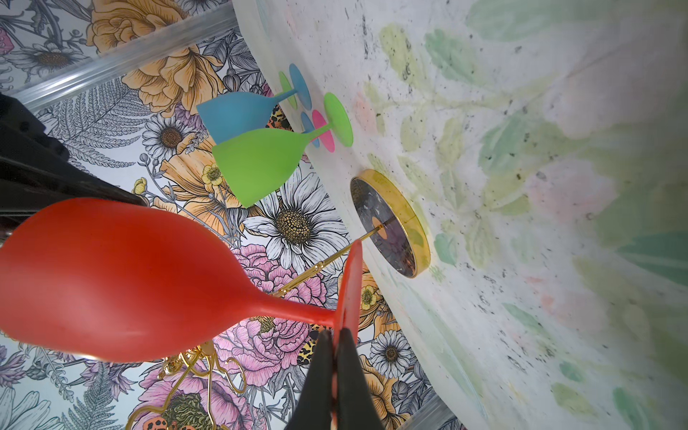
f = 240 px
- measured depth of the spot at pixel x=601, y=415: 17.4 cm.
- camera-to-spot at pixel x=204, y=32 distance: 67.2 cm.
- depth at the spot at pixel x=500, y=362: 26.8 cm.
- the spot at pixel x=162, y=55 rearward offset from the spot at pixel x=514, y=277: 47.4 cm.
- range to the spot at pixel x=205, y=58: 68.1 cm.
